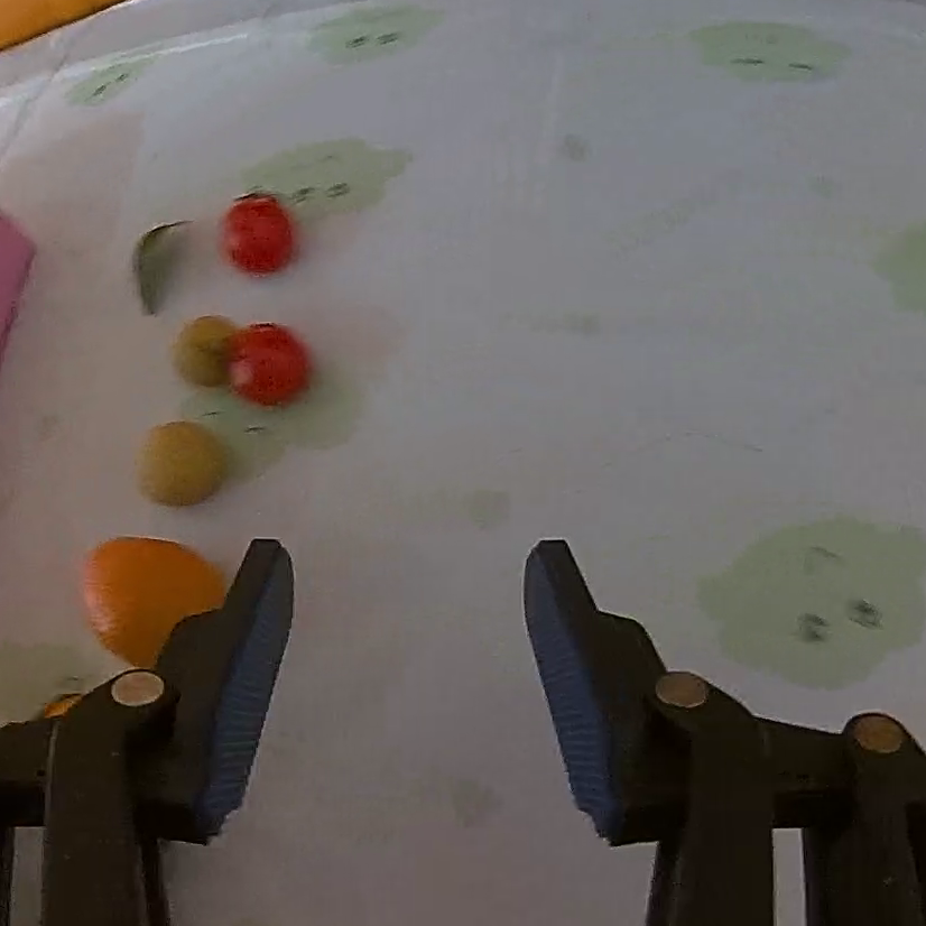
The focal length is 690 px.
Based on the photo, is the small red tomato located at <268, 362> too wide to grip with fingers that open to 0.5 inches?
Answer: yes
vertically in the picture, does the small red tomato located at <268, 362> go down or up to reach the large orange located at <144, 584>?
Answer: down
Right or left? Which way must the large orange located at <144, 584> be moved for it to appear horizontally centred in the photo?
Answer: right
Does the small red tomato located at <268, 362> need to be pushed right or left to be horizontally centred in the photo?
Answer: right
